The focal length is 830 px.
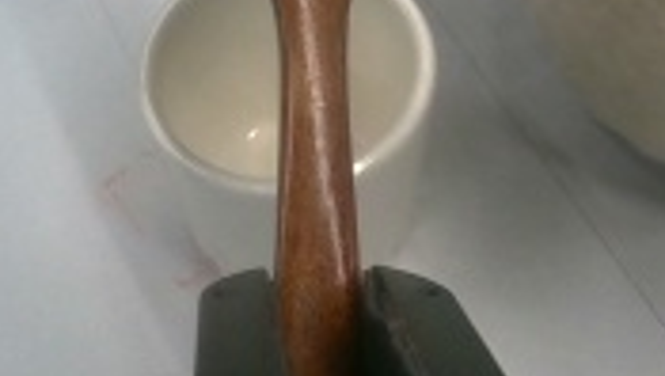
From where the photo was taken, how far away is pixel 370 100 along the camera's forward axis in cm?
20.5

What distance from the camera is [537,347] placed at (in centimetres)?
21.7

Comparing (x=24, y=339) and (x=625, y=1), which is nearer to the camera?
(x=625, y=1)

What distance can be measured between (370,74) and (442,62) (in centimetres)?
6.6

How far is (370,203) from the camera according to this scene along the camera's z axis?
17.9 cm

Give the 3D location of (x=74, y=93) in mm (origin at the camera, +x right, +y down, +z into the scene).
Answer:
(-83, -30, 262)

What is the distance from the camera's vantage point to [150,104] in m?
0.175

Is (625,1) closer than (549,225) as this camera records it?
Yes

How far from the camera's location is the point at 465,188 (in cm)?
24.0

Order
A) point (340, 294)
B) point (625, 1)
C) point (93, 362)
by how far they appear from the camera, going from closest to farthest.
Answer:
point (340, 294) < point (625, 1) < point (93, 362)

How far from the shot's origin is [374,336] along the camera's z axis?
3.52 inches

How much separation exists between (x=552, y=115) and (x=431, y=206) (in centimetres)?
4.6

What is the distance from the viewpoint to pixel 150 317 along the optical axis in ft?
0.737

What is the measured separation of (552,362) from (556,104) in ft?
0.258

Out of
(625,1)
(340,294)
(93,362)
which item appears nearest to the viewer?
(340,294)

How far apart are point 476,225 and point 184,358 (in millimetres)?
89

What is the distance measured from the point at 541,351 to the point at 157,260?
10.7cm

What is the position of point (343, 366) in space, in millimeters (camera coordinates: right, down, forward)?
(1, 20, 93)

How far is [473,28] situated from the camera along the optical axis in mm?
267

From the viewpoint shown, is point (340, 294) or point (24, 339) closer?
point (340, 294)

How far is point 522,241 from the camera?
232 millimetres

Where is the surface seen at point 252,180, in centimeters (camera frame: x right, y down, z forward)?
(-1.6, -0.1, 16.5)

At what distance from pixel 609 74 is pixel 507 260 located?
0.054 meters
